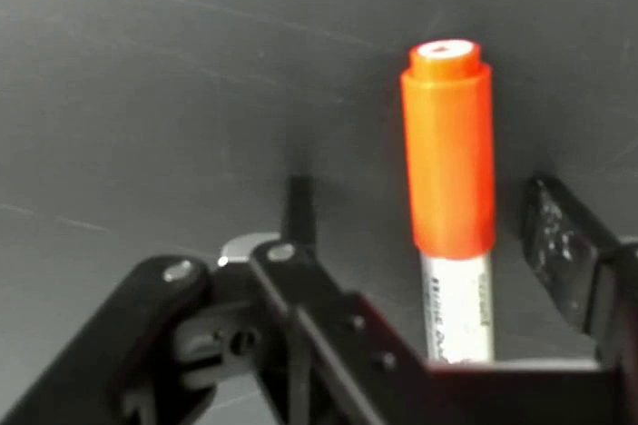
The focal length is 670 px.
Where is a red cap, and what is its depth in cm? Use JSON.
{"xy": [448, 149], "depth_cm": 14.7}
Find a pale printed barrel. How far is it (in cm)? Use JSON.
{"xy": [459, 308], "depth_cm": 16.4}
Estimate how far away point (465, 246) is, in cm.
15.6
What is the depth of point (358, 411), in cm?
7.9
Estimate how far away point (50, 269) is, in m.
0.186
